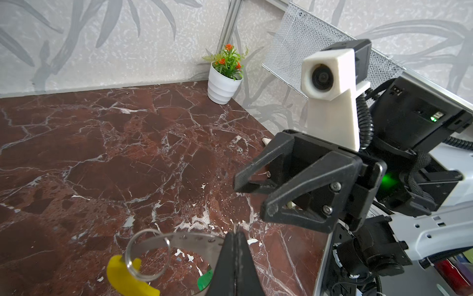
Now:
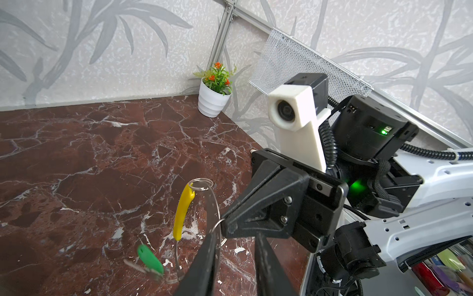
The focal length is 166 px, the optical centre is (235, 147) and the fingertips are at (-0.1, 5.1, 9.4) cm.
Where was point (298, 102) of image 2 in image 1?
[340, 64]
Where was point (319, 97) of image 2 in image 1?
[360, 64]
